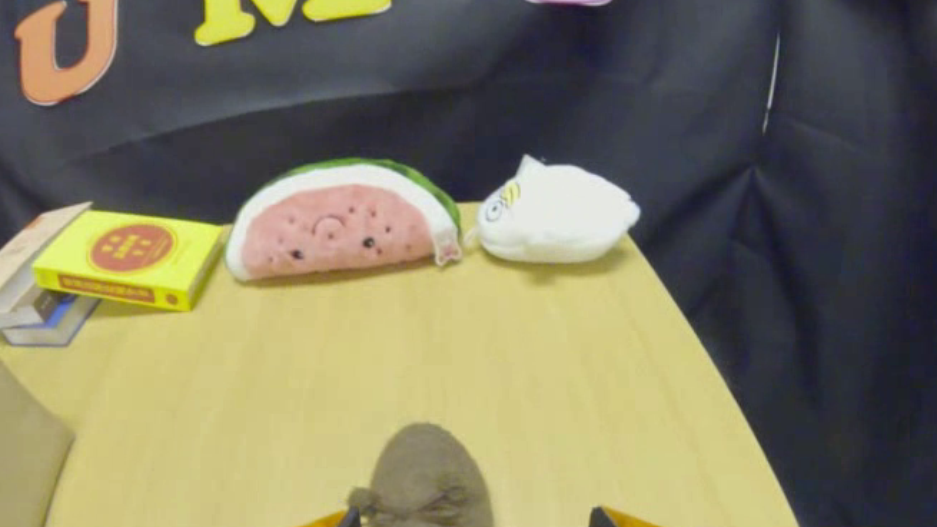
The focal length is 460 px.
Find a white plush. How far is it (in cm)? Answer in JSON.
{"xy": [557, 211], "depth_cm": 52.0}
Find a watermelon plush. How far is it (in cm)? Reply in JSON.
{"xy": [344, 219], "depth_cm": 51.3}
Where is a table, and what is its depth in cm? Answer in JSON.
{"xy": [475, 365], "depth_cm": 44.6}
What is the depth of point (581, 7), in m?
0.61
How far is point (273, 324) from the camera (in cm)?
49.6
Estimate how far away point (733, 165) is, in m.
0.81
